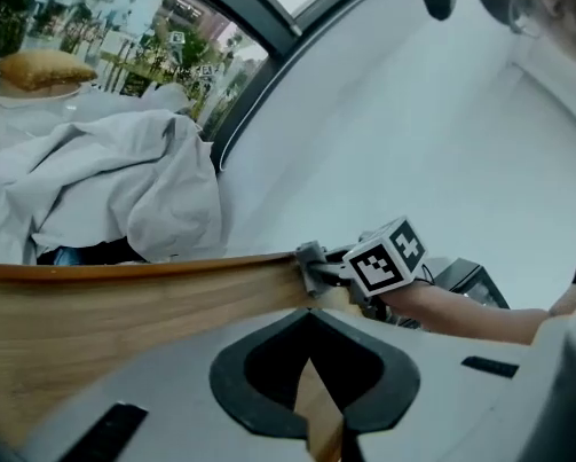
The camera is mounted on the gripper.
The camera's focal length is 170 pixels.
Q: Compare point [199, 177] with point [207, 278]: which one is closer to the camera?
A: Point [207, 278].
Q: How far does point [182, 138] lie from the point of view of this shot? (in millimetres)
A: 312 millimetres.
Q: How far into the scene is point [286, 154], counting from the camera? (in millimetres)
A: 389 millimetres.
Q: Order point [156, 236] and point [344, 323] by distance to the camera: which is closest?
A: Point [344, 323].
